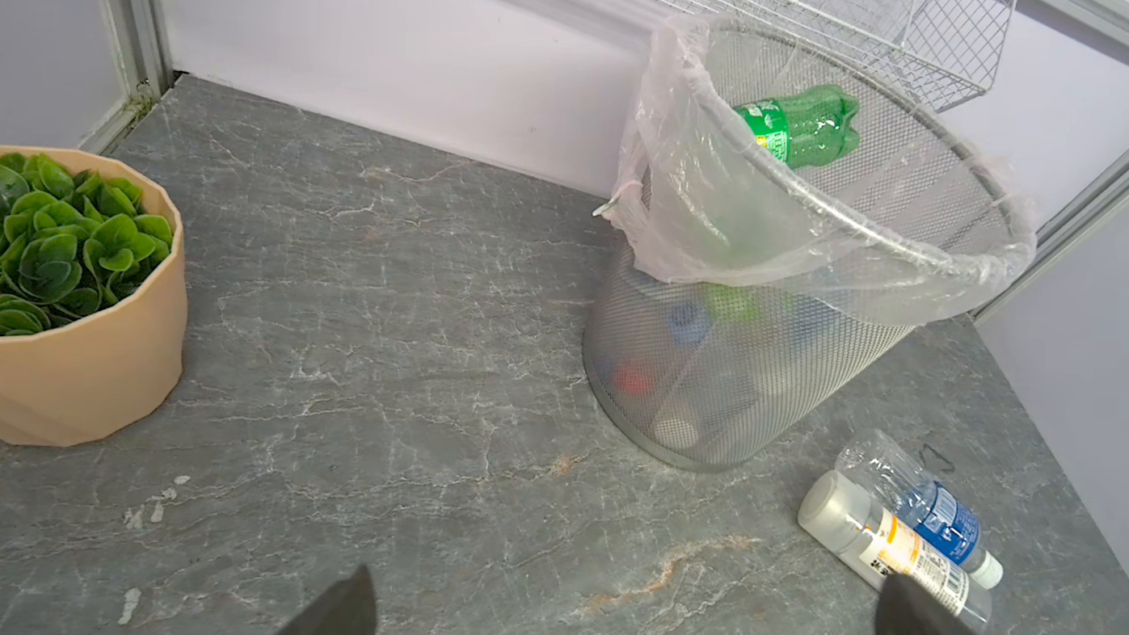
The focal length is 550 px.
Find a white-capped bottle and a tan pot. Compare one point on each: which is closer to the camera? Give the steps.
White-capped bottle: at (846, 519), depth ≈ 46.5 cm
Tan pot: at (54, 388), depth ≈ 28.6 cm
Compare the depths: 28.6 < 46.5
Closer: tan pot
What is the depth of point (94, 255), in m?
0.301
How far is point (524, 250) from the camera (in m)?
0.598
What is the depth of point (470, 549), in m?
0.387
